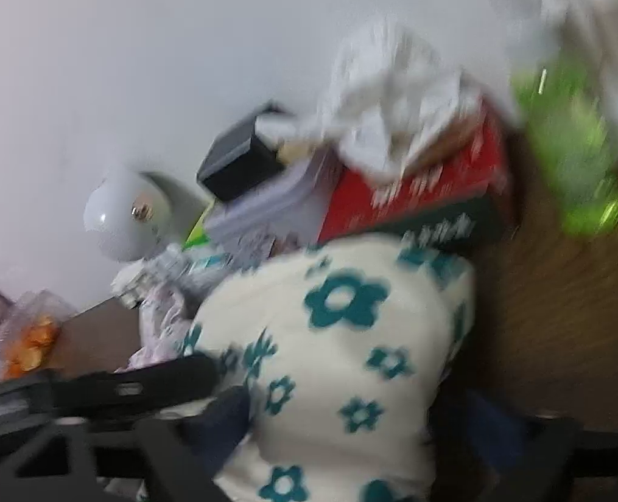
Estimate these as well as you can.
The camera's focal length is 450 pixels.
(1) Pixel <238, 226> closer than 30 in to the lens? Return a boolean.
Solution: true
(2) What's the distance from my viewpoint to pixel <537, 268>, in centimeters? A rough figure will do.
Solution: ~19 cm
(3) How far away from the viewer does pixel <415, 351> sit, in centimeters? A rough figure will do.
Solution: ~14 cm
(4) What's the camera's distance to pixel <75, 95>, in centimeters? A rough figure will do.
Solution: ~36 cm
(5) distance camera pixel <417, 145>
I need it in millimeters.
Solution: ~221 mm
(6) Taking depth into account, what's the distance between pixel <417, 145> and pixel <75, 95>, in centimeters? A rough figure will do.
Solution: ~31 cm
